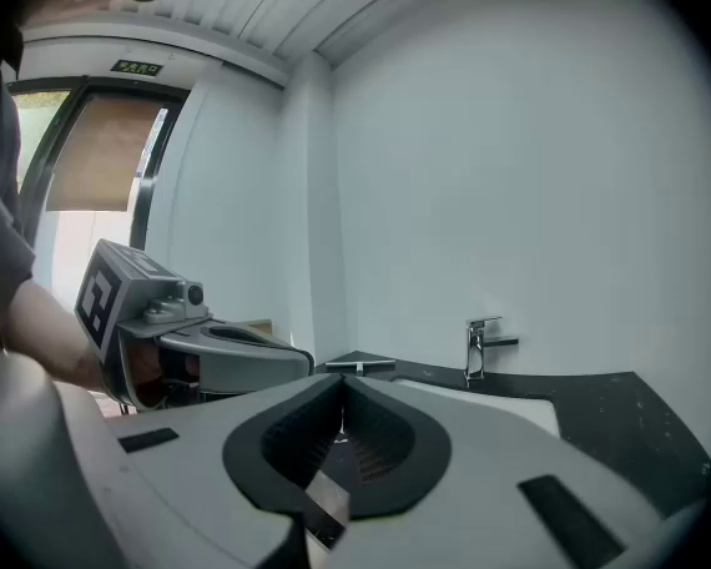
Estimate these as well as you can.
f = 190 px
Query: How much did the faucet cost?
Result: Can't tell from the photo.
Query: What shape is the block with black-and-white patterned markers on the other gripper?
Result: It is shaped like a cube.
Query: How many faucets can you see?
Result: You can see one faucet.
Query: Quick sanity check: point [435, 337] more than 30 cm out from the camera?
Result: Yes
Query: The spot at [356, 366] is it farther from camera than point [460, 295]?
Result: Yes
Query: I want to know how far point [326, 127] is from the spot at [356, 366]. A rough figure will do.
Result: Approximately 114 cm
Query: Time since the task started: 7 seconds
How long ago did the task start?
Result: The task started 7 seconds ago.
